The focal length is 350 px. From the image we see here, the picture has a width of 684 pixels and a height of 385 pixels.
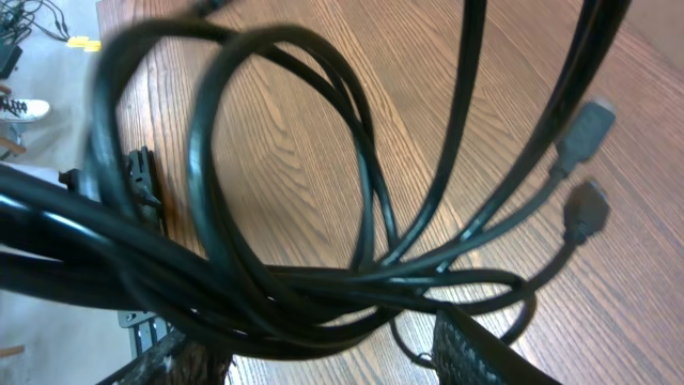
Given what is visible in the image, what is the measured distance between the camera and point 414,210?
450 mm

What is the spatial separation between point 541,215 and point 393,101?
0.252 meters

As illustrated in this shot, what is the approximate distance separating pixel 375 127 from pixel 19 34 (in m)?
2.632

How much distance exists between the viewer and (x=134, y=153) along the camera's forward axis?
51.2 centimetres

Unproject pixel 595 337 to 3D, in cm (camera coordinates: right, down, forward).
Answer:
(27.8, 15.9, 37.2)

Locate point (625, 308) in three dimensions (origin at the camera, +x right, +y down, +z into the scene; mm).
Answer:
(317, 130, 379)

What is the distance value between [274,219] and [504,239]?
0.968 ft

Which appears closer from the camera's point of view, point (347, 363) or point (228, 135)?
point (347, 363)

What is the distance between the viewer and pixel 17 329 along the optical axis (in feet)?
4.250

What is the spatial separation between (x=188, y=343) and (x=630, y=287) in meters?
0.484

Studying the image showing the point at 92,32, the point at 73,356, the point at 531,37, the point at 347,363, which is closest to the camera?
the point at 347,363

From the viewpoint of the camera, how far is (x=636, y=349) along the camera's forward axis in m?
0.364

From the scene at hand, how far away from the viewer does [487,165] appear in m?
0.461

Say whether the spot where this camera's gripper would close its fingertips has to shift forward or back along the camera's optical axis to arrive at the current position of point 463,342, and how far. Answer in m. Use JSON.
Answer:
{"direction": "back", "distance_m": 0.021}

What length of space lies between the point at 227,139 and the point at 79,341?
122.1cm

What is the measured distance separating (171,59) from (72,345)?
1214 millimetres

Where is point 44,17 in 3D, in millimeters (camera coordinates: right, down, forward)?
(-1798, -1056, 2099)

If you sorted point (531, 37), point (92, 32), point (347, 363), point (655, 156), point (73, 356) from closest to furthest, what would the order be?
point (347, 363), point (655, 156), point (531, 37), point (73, 356), point (92, 32)

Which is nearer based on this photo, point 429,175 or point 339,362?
point 339,362

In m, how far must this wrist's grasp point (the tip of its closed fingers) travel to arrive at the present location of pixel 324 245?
0.355

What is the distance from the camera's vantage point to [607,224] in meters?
0.415

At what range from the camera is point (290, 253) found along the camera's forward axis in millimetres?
449

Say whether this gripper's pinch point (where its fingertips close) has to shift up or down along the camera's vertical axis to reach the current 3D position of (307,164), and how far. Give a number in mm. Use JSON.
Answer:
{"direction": "up", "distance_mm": 73}

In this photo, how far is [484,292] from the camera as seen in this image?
40.2 cm

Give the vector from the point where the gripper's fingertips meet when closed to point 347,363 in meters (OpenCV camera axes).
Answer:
(0.010, 0.161, 0.298)

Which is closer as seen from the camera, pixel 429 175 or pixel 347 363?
pixel 347 363

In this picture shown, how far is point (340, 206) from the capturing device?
465 mm
